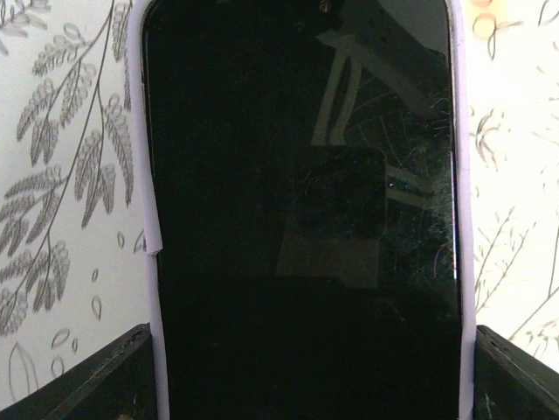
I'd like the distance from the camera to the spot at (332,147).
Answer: 94 millimeters
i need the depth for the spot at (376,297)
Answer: 94 millimeters
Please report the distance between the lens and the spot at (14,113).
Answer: 109 millimeters
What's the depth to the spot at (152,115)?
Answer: 102 millimeters
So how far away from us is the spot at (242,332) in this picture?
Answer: 99 millimeters
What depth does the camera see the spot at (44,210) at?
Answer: 109 millimeters
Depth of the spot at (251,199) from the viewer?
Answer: 97 millimeters
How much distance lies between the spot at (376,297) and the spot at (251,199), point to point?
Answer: 40 millimeters
